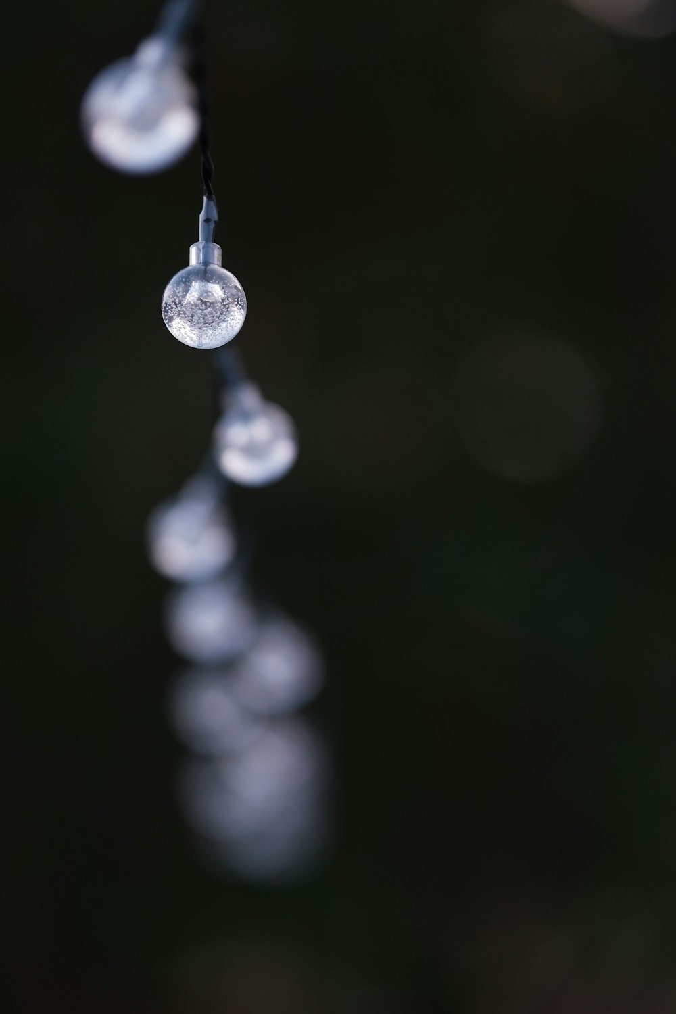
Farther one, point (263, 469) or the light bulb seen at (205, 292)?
point (263, 469)
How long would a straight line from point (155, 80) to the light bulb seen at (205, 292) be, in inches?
2.7
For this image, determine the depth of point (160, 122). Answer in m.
0.278
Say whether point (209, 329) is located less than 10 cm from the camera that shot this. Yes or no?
No
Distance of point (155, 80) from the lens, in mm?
276
